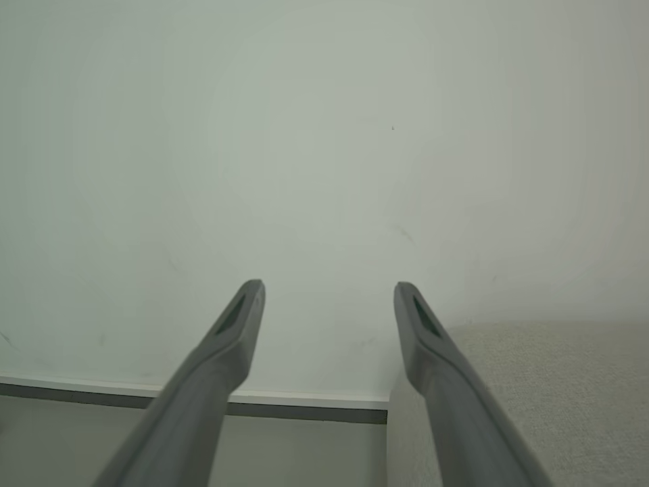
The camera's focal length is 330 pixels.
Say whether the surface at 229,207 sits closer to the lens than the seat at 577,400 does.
No

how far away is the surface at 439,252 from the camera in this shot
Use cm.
56.3cm

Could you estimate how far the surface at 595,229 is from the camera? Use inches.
20.3in

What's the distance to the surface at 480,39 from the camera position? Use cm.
46.2cm

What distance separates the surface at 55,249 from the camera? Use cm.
65.6cm

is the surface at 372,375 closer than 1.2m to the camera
Yes

